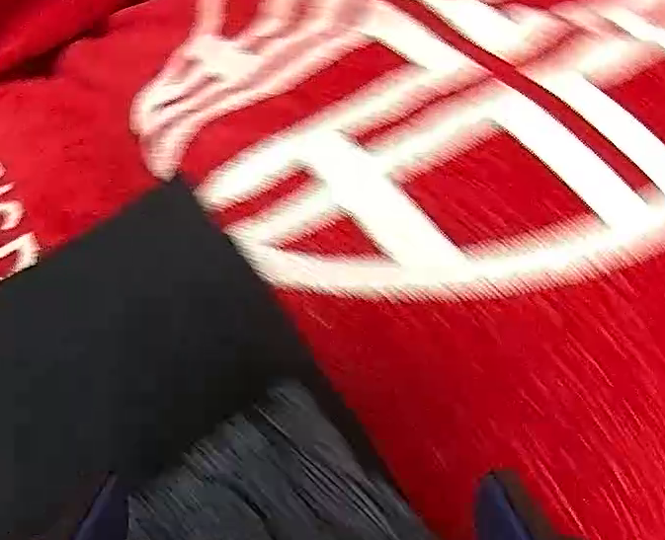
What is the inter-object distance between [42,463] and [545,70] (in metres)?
0.238

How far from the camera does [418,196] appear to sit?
0.697 feet

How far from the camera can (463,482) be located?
15.4cm

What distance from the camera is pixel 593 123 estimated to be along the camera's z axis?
21.7 centimetres

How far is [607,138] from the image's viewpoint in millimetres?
213

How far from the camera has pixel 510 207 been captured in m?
0.203

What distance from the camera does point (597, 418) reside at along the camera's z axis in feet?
0.523

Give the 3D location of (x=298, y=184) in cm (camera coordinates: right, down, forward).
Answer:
(-1.3, -3.3, 23.1)

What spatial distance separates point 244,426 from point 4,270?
13.4 cm

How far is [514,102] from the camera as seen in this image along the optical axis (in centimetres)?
23.0

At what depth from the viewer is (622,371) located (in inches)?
6.53

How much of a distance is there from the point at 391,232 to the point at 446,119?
0.192 ft

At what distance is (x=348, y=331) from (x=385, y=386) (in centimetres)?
2.2

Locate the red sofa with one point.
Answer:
(661, 401)

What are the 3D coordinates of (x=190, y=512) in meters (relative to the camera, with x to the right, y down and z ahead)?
(-0.036, 0.062, 0.145)

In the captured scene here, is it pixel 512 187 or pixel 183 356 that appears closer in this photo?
pixel 183 356

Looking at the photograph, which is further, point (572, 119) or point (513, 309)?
point (572, 119)

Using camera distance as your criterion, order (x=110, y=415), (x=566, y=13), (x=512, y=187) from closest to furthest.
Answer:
(x=110, y=415) < (x=512, y=187) < (x=566, y=13)
